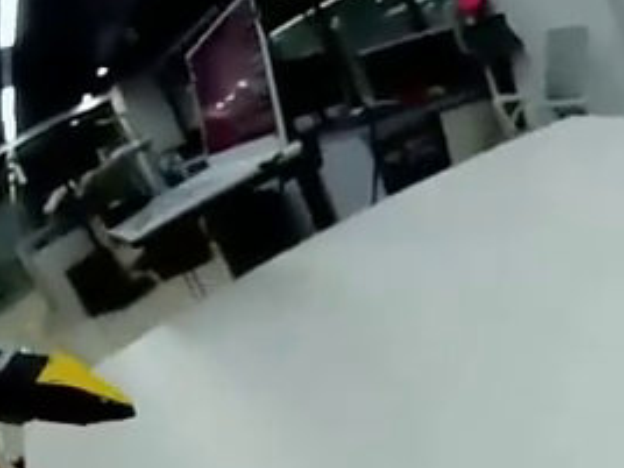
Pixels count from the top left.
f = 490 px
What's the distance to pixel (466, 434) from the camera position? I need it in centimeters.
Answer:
Roughly 22.9 centimeters.
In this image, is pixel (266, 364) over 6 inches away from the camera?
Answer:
Yes
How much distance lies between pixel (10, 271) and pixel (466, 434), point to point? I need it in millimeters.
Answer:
The distance is about 4531 millimeters.
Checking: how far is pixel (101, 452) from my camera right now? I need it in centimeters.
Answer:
The depth is 32.1 centimeters.
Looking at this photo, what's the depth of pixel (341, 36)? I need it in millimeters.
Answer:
Pixel (341, 36) sits about 3703 millimeters away.
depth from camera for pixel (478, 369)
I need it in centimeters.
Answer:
About 27.9 centimeters from the camera.
